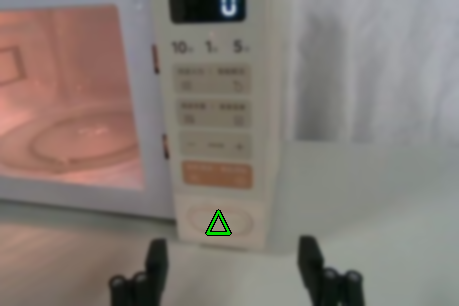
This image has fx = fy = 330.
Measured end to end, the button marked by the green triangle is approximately 5.7 centimeters.
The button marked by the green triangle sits 29.0 centimeters from the camera.
